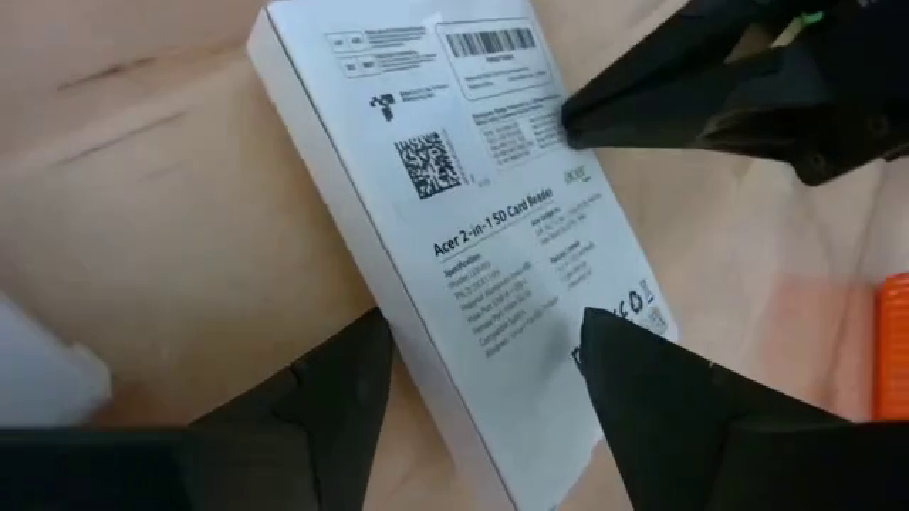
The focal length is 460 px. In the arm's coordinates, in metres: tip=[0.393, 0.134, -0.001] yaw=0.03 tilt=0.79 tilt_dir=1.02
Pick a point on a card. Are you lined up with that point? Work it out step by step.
Card: at (483, 229)
Where the gripper would land if it went straight down: (496, 330)
Error right in the picture ≈ -0.006 m
Error up in the picture ≈ 0.022 m
Picture right, in the arm's axes = (cos(yaw), sin(yaw)) = (cos(0.03), sin(0.03)) = (1.000, 0.030)
Picture up, in the arm's axes = (-sin(yaw), cos(yaw)) = (-0.030, 1.000)
Move = error right * picture right + error up * picture up = -0.006 * (1.000, 0.030) + 0.022 * (-0.030, 1.000) = (-0.007, 0.022) m
Target = tip + move = (0.393, 0.134) + (-0.007, 0.022) = (0.386, 0.156) m
Distance to move = sqrt((-0.007)^2 + 0.022^2) = 0.023 m
Lined up (within 0.02 m)? 0.023 >= 0.02, so no
